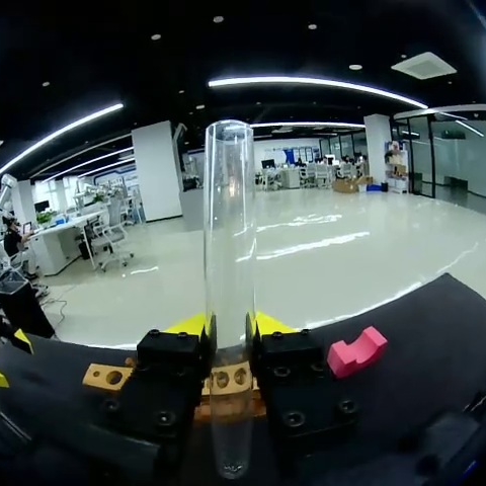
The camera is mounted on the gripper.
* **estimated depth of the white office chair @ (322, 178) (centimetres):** 627.4
